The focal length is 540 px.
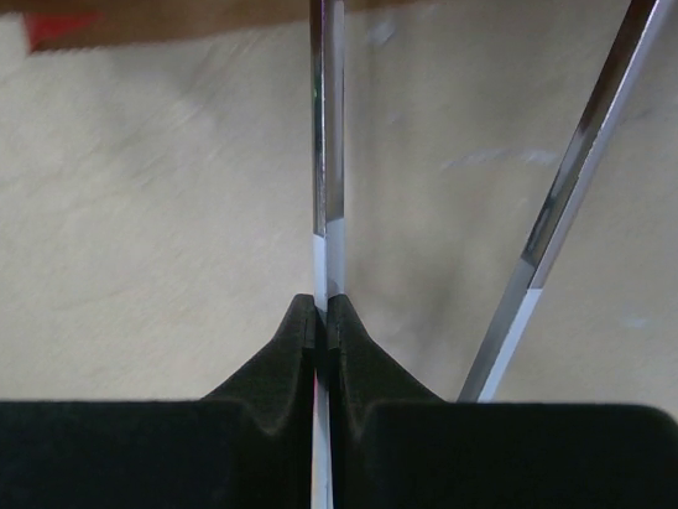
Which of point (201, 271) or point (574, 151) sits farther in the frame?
point (201, 271)

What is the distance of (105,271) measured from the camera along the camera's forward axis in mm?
180

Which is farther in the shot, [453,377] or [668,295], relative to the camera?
[453,377]

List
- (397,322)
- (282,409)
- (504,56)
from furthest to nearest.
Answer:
(397,322)
(504,56)
(282,409)

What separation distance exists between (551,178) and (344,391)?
0.094m

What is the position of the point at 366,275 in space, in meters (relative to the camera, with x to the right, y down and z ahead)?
(0.008, 0.006, 0.164)

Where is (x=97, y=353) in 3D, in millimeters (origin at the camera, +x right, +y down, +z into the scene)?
(-88, 36, 192)

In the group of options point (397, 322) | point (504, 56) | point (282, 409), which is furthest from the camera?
point (397, 322)

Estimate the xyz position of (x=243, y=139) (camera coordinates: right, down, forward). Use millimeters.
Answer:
(-28, -34, 157)

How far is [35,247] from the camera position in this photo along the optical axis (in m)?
0.182

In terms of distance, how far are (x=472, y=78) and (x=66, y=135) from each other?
4.92 inches

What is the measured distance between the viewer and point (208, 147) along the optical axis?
160 mm

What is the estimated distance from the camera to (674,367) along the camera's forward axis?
15.6 centimetres

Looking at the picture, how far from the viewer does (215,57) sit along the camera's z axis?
0.495ft

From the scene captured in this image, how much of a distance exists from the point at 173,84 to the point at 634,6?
0.124 metres

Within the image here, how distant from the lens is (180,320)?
18.1 cm

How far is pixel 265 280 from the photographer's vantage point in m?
0.171

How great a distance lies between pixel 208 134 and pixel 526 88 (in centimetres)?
9.0

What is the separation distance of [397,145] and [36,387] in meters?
0.165

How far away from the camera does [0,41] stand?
0.161 metres

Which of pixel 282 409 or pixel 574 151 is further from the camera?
pixel 574 151

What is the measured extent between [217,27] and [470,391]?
13.2 cm

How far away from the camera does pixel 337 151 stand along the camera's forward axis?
15.3 centimetres
